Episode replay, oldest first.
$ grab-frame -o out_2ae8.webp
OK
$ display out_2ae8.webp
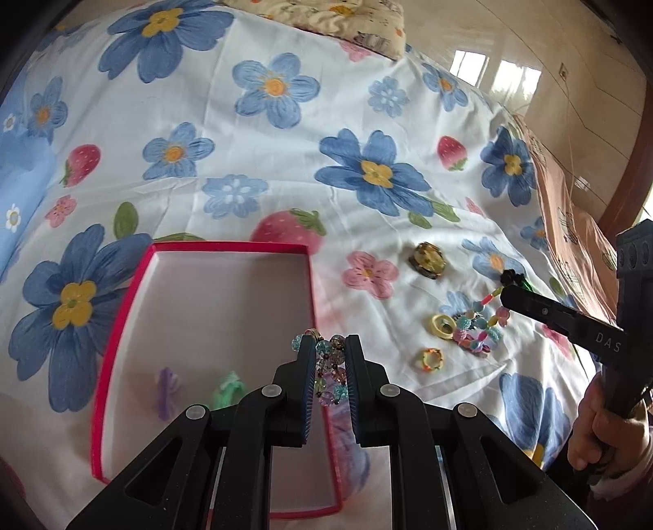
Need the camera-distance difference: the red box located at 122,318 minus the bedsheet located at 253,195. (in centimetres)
About -20.3 cm.
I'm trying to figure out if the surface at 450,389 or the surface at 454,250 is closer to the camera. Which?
The surface at 450,389.
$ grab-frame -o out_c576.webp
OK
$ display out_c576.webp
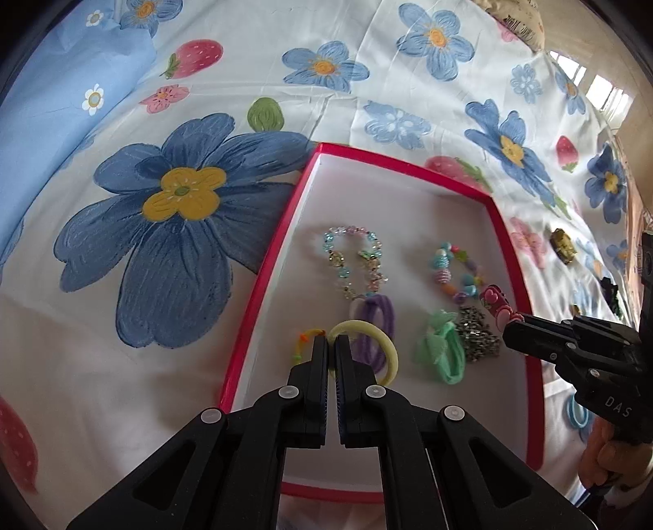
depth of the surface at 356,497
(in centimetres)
About 11.0 cm.
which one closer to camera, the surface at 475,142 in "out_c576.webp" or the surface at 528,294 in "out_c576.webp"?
The surface at 528,294 in "out_c576.webp".
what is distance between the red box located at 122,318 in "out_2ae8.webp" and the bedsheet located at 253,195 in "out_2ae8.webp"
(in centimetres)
About 28.7 cm.
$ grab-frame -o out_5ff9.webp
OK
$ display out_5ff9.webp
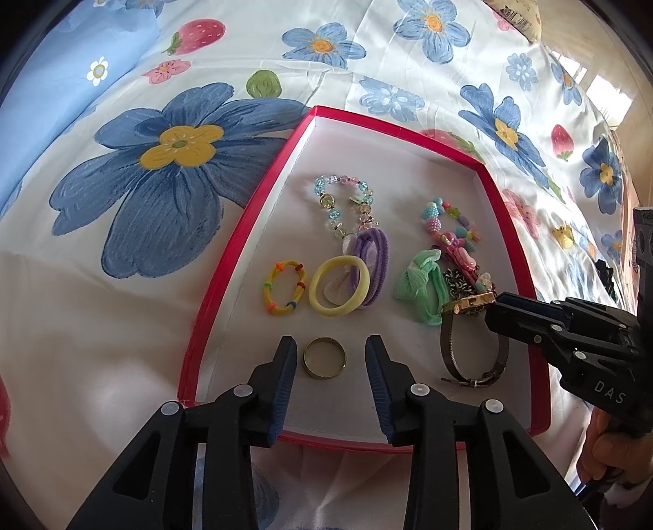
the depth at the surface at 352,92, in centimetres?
About 30.1 cm.
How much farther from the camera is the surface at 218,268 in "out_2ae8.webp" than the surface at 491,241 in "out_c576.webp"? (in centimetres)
5.7 cm.
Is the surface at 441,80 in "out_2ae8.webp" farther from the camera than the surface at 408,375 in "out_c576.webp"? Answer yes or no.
Yes.
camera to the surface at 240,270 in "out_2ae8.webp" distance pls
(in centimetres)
About 30.2 cm.
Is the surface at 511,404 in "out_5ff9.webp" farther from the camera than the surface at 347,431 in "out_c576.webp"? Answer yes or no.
Yes.
